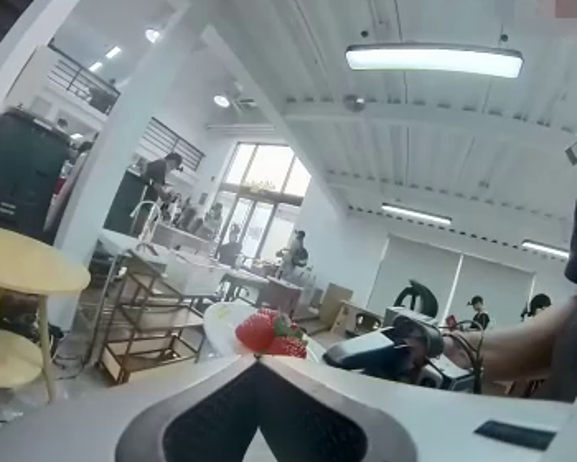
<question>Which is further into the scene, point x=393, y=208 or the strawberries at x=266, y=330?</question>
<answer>point x=393, y=208</answer>
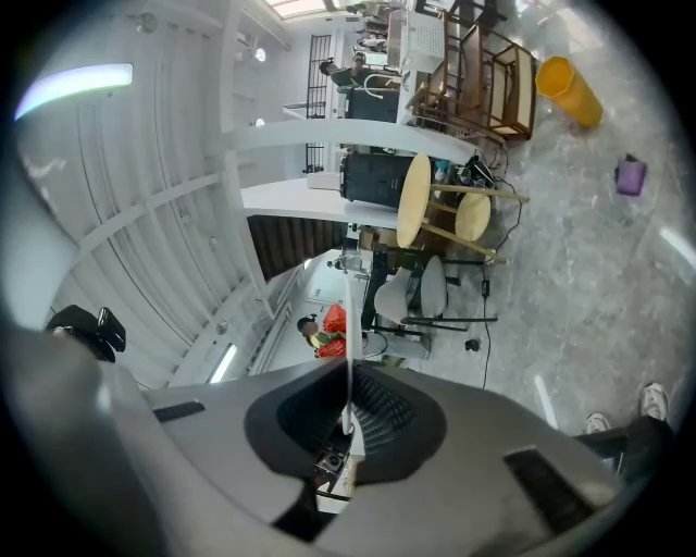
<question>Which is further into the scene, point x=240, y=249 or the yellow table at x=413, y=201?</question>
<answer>point x=240, y=249</answer>
